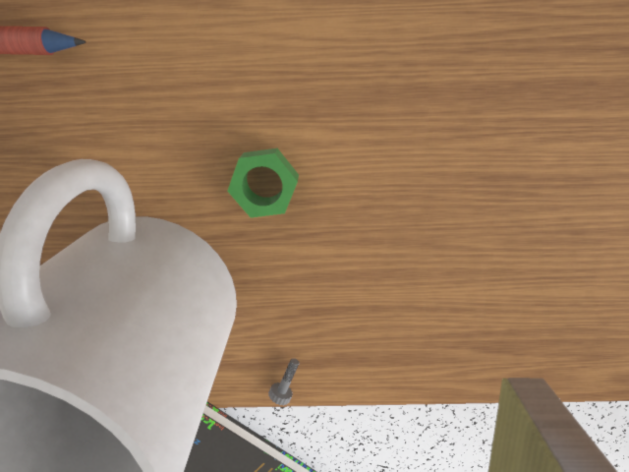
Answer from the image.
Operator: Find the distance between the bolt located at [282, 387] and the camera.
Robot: 22.5 centimetres
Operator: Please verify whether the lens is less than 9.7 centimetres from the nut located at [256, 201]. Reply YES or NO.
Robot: NO
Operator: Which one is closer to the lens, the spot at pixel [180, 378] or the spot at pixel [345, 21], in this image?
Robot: The spot at pixel [180, 378]
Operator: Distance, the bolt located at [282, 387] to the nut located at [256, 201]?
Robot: 10.0 centimetres
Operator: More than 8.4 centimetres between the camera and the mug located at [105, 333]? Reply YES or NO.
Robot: YES
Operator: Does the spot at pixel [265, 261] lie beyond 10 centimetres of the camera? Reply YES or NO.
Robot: YES
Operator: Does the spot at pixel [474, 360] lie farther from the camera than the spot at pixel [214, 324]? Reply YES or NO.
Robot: YES
